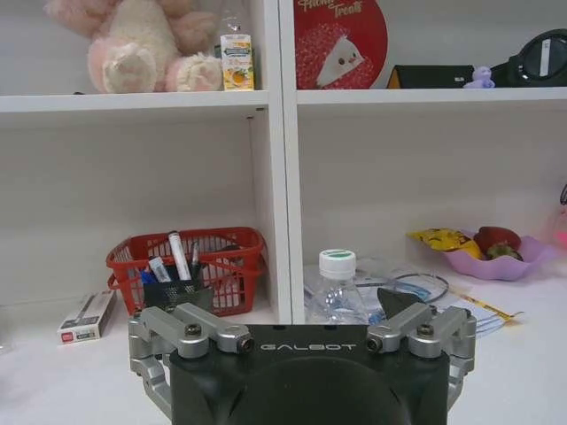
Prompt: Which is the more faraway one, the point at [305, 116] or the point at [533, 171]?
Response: The point at [533, 171].

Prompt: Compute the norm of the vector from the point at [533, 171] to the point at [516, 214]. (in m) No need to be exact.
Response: 0.11 m.

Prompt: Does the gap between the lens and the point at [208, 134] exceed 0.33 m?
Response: Yes.

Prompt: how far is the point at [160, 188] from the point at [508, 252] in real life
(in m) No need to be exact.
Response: 0.67 m.

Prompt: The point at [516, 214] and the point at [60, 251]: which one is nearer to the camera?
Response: The point at [60, 251].

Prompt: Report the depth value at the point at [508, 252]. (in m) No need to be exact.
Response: 0.64 m.

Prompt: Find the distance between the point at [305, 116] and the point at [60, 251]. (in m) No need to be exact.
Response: 0.52 m.

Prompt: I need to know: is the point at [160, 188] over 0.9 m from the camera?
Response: No.

